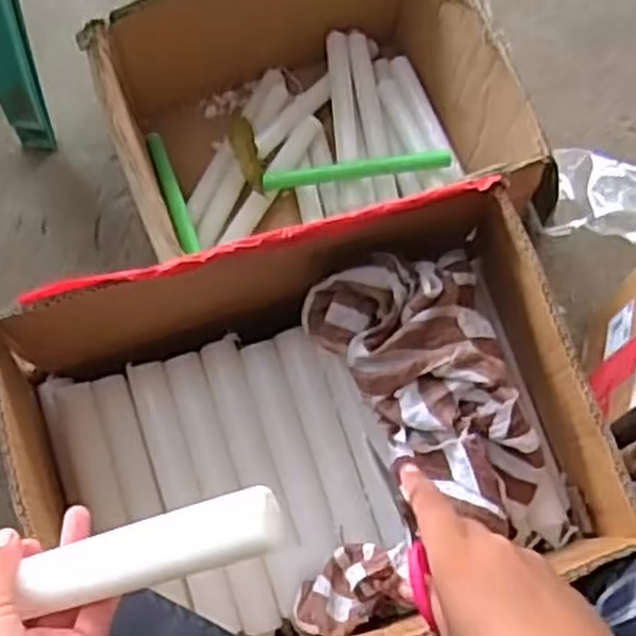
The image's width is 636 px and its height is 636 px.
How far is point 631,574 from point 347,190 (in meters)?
0.704

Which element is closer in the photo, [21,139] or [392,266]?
[392,266]

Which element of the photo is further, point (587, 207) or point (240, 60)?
point (240, 60)

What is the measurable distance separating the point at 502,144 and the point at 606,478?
1.909ft

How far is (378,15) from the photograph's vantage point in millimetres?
1139

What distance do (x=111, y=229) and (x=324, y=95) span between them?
0.344m

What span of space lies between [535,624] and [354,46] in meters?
0.940

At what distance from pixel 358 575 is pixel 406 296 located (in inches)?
7.41

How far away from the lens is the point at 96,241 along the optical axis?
111.5cm

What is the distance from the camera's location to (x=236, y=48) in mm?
1115

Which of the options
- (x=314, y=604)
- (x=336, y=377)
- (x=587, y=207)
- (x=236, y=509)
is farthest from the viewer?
(x=587, y=207)

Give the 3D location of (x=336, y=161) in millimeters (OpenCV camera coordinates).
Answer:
(24, -207, 1097)

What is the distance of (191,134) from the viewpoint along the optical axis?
1.154 metres

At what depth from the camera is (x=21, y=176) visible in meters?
1.136

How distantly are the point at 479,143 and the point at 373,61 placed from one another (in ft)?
0.667

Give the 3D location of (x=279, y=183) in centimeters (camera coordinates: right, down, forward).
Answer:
(-5.1, -17.8, 109.2)

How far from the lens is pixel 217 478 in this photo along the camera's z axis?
2.041ft

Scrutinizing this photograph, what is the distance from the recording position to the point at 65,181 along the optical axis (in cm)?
113.4

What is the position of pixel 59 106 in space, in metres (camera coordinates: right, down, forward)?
(-0.382, -0.311, 1.209)

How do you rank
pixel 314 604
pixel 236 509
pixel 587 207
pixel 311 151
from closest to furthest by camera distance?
pixel 236 509, pixel 314 604, pixel 587 207, pixel 311 151

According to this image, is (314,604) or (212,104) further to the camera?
(212,104)

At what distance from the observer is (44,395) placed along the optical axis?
24.97 inches

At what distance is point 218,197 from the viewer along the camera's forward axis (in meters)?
1.091
